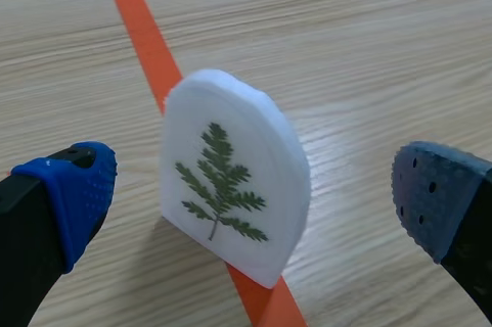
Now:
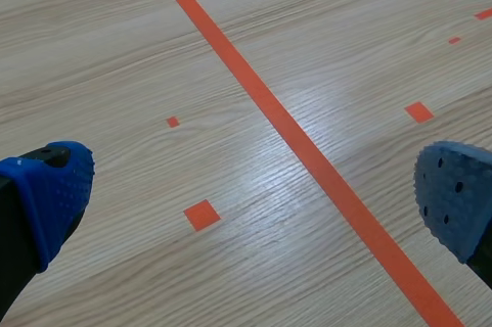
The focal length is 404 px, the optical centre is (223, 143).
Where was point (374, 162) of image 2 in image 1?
[387, 315]
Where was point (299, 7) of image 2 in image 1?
[291, 9]
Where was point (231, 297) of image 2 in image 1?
out of view
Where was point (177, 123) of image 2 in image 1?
hidden
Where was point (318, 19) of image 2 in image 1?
[318, 30]
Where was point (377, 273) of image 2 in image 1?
out of view
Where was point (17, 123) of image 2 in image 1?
out of view
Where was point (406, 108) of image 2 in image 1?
hidden
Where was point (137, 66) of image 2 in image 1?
out of view
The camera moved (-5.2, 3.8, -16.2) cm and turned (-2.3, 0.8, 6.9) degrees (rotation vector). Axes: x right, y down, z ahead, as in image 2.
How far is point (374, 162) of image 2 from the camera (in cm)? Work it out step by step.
Same point in image 1: (387, 315)
Lens distortion: small
Without the rotation = (387, 315) rotated by (2.3, -0.8, -6.9) degrees = (396, 275)
Disparity in y = 275 - 162 = 113 px
Pixels from centre = 275 - 143 = 132 px
Depth = (focal length * move down - pixels from centre * move ahead) / disparity = (404 * 3.8 - 132 * (-16.2)) / 113 = (1535.2 - (-2138.4)) / 113 = 3673.6 / 113 = 32.5 cm
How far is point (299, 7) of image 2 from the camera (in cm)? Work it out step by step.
Same point in image 1: (291, 9)
Lens distortion: small
Without the rotation = (291, 9) rotated by (2.3, -0.8, -6.9) degrees = (268, -16)
Disparity in x = 268 - 299 = -31 px
Pixels from centre = 268 - 223 = 45 px
Depth = (focal length * move right - pixels from centre * move ahead) / disparity = (404 * (-5.2) - 45 * (-16.2)) / (-31) = (-2100.8 - (-729)) / (-31) = -1371.8 / (-31) = 44.3 cm
